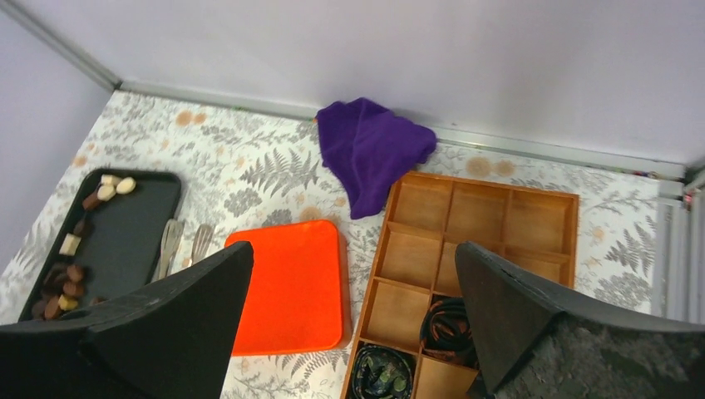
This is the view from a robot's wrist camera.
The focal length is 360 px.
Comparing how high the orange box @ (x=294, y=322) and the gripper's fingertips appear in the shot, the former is lower.
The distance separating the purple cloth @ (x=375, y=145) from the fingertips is 43.6 centimetres.
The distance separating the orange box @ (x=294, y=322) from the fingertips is 38.5 centimetres.
